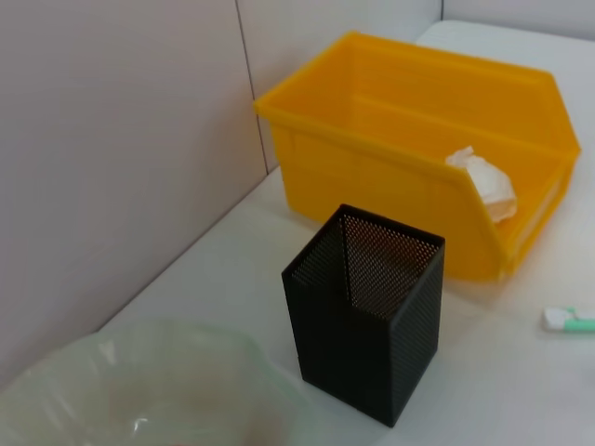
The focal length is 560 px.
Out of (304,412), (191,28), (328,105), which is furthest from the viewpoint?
(328,105)

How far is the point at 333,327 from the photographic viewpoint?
326 mm

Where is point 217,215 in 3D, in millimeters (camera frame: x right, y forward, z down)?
(-69, 530, -10)

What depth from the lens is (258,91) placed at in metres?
0.520

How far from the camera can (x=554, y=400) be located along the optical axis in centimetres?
36.6

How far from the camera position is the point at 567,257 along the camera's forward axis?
1.475ft

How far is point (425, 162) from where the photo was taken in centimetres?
37.0

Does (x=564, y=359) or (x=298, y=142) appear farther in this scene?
(x=298, y=142)

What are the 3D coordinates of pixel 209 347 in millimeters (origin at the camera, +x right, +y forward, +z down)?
(-53, 369, 79)

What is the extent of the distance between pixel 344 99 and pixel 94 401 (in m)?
0.332

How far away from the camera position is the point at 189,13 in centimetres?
42.6

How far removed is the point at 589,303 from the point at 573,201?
113mm

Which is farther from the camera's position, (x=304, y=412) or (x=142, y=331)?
(x=142, y=331)

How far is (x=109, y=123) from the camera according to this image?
399 millimetres

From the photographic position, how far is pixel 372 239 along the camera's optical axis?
36.7 cm

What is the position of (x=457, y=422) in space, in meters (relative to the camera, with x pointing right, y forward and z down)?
(0.106, 0.363, 0.125)

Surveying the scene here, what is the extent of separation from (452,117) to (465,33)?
1.017 ft

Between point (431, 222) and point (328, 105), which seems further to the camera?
point (328, 105)

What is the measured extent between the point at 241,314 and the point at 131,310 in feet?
0.300

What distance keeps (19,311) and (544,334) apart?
0.364m

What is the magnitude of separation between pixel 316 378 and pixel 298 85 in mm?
236

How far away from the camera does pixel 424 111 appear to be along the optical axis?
502mm

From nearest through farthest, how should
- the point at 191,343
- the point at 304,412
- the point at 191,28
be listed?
the point at 304,412, the point at 191,343, the point at 191,28
